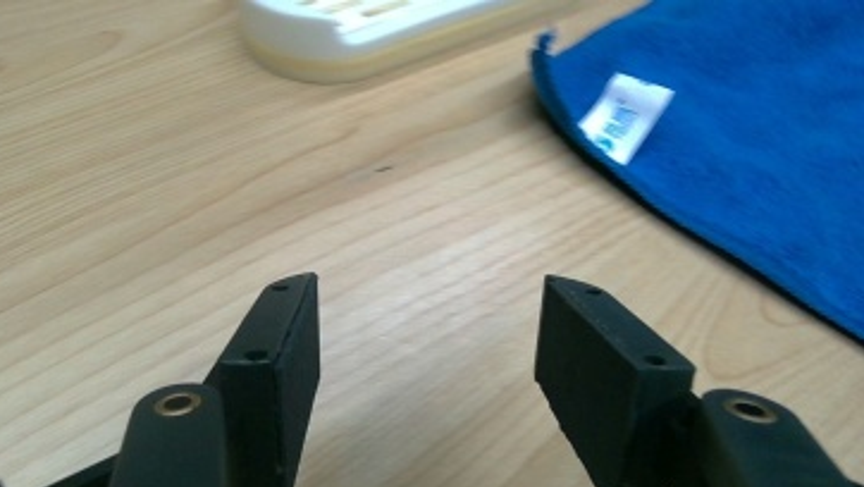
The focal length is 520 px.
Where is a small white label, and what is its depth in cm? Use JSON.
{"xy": [619, 120], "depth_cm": 18.1}
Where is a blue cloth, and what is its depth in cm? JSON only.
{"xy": [757, 165], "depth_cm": 18.4}
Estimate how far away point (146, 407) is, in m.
0.066
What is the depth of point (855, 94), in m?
0.212
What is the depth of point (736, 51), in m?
0.213
